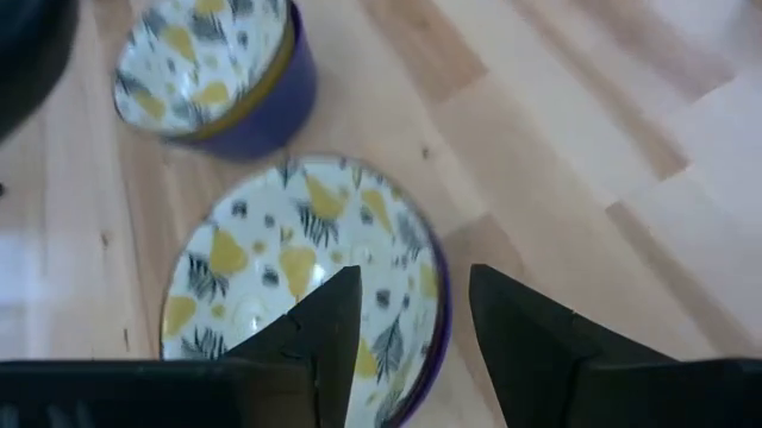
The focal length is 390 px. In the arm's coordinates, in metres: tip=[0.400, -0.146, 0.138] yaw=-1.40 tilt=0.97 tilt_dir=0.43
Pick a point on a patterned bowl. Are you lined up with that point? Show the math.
Patterned bowl: at (316, 218)
Spot straight below the gripper: (441, 313)
Error right in the image: about -0.061 m
Error up in the image: about 0.059 m
Image right, in the arm's axes = (cos(yaw), sin(yaw)) = (cos(-1.40), sin(-1.40)) = (0.170, -0.985)
Image up, in the arm's axes = (-sin(yaw), cos(yaw)) = (0.985, 0.170)
Move = error right * image right + error up * image up = -0.061 * (0.170, -0.985) + 0.059 * (0.985, 0.170) = (0.048, 0.070) m
New position = tip + move = (0.400, -0.146) + (0.048, 0.070) = (0.448, -0.076) m
Distance to move = sqrt(0.048^2 + 0.070^2) = 0.085 m
Lined up (within 0.02 m)? 0.085 >= 0.02, so no
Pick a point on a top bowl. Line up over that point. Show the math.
Top bowl: at (203, 46)
Spot straight below the gripper: (441, 313)
Error right in the image: about -0.146 m
Error up in the image: about 0.200 m
Image right, in the arm's axes = (cos(yaw), sin(yaw)) = (cos(-1.40), sin(-1.40)) = (0.170, -0.985)
Image up, in the arm's axes = (-sin(yaw), cos(yaw)) = (0.985, 0.170)
Move = error right * image right + error up * image up = -0.146 * (0.170, -0.985) + 0.200 * (0.985, 0.170) = (0.172, 0.178) m
New position = tip + move = (0.400, -0.146) + (0.172, 0.178) = (0.572, 0.032) m
Distance to move = sqrt(0.172^2 + 0.178^2) = 0.248 m
Lined up to begin with (within 0.02 m)? 0.248 >= 0.02, so no
